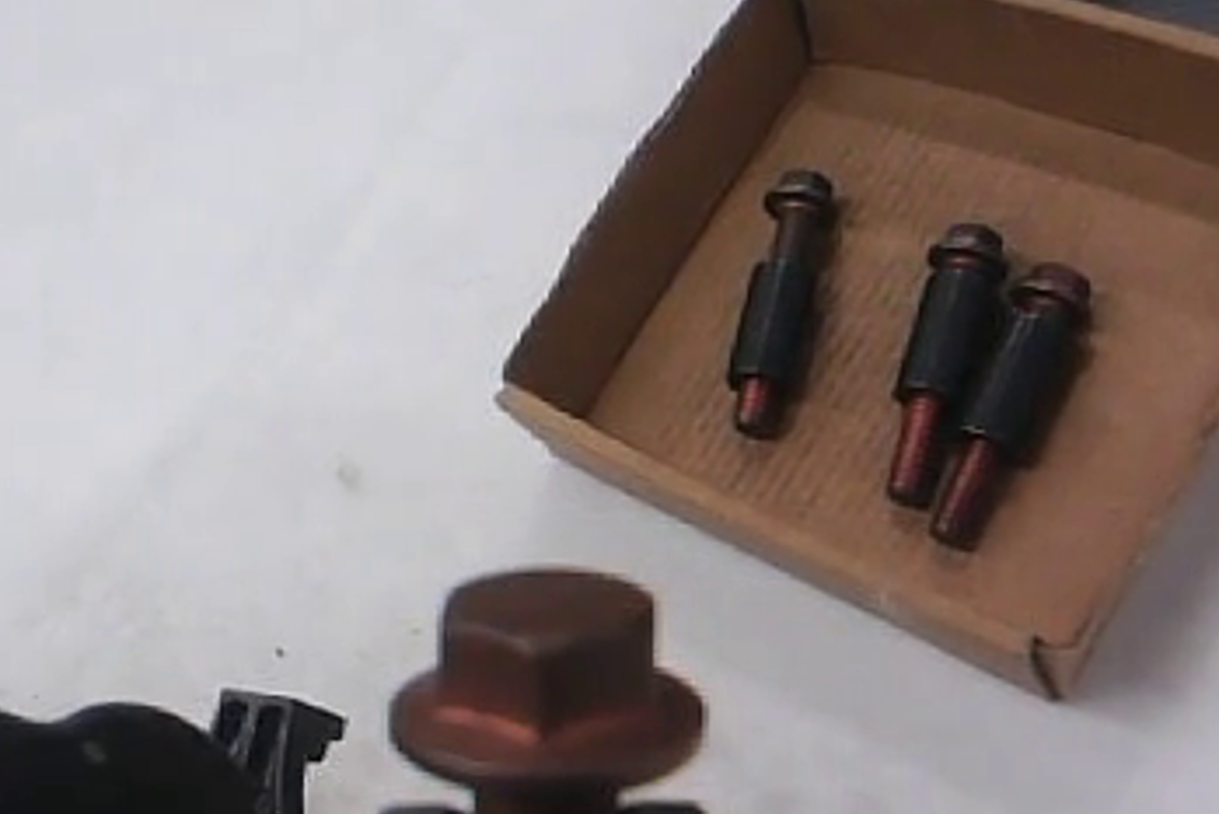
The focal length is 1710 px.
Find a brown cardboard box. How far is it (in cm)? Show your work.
Location: (1136, 179)
Endpoints: (769, 560), (1086, 5)
Size in the image = √((1086 - 769)² + (560 - 5)²) = 639 px
Real size ≈ 15.7 cm
Distance = focal length · real size / size in the image = 1710 · 15.7 / 639 = 42.0 cm
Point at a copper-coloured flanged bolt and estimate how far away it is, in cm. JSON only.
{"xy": [543, 689], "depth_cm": 10.3}
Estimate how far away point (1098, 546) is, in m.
0.401
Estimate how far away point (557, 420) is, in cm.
42.6
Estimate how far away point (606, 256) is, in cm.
45.3
